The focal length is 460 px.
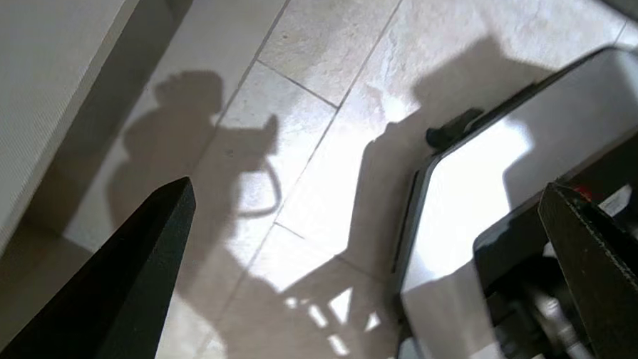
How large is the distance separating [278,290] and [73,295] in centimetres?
65.7

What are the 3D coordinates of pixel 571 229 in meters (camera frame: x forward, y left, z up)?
(0.111, -0.061, -0.012)

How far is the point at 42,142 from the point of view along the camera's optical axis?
280 millimetres

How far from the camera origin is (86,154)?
656mm

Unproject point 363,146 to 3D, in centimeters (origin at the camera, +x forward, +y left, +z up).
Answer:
(73.4, -6.9, 5.1)

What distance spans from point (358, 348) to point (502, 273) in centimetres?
33.2

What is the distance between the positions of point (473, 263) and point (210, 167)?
410mm

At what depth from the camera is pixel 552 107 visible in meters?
0.489

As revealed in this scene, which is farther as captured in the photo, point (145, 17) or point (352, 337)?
point (352, 337)

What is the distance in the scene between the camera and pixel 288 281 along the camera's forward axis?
0.726m

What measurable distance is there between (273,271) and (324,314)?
4.33 inches

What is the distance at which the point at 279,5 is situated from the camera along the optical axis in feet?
2.235

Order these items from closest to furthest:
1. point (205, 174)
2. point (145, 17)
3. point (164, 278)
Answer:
point (164, 278) < point (145, 17) < point (205, 174)

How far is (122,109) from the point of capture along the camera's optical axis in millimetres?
625

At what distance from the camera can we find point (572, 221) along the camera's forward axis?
0.110 m

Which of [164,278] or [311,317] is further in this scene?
[311,317]

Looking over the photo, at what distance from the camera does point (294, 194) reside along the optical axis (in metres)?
0.725

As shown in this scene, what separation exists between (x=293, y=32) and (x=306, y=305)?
42.3 cm

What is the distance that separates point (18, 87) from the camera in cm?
27.6

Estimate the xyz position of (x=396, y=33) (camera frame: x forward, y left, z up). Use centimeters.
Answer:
(73.5, -11.9, 22.4)

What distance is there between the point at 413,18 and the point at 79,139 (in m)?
0.505

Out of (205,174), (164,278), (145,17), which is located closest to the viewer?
(164,278)
